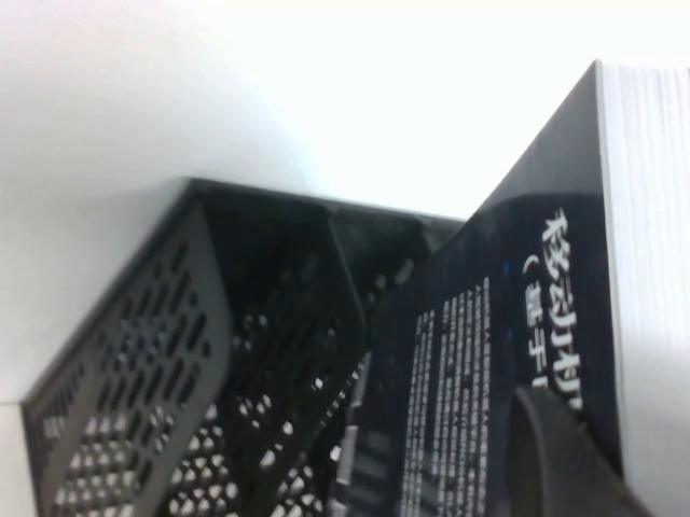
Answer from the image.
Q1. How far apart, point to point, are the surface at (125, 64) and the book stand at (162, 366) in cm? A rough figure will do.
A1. About 15 cm apart.

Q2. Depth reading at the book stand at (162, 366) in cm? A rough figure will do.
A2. Looks like 33 cm.

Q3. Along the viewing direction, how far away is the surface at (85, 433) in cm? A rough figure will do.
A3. It's roughly 40 cm from the lens.

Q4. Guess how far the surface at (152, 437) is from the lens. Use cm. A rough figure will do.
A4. I'd say 33 cm.

